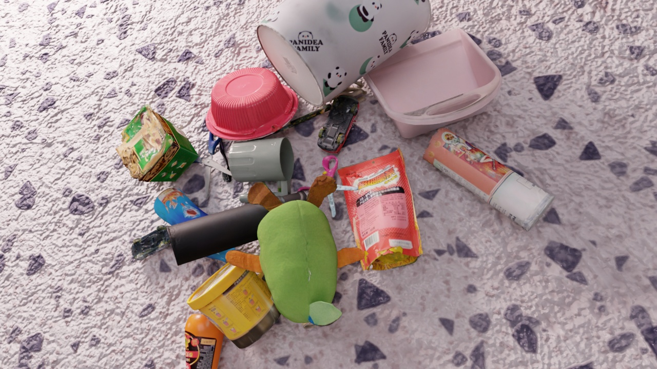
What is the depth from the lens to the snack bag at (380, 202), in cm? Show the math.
Edge pixels: (367, 160), (394, 268)
True span across the view ≈ 19.5 cm
Span in the image = √((394 − 367)² + (268 − 160)²) = 111 px
Focal length ≈ 470 px
Depth = focal length × true span ÷ span in the image = 470 × 19.5 ÷ 111 = 82.6 cm
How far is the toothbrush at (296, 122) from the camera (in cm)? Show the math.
Edge pixels: (262, 137), (331, 105)
True span across the view ≈ 15.5 cm
Span in the image = √((331 − 262)² + (137 − 105)²) = 76 px
Depth = focal length × true span ÷ span in the image = 470 × 15.5 ÷ 76 = 95.9 cm
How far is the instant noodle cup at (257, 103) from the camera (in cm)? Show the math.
Edge pixels: (210, 104), (298, 103)
True span across the view ≈ 17.4 cm
Span in the image = √((298 − 210)² + (104 − 103)²) = 88 px
Depth = focal length × true span ÷ span in the image = 470 × 17.4 ÷ 88 = 92.9 cm
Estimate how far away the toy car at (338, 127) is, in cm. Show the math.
Edge pixels: (349, 96), (326, 151)
True span across the view ≈ 11.7 cm
Span in the image = √((349 − 326)² + (151 − 96)²) = 60 px
Depth = focal length × true span ÷ span in the image = 470 × 11.7 ÷ 60 = 91.7 cm
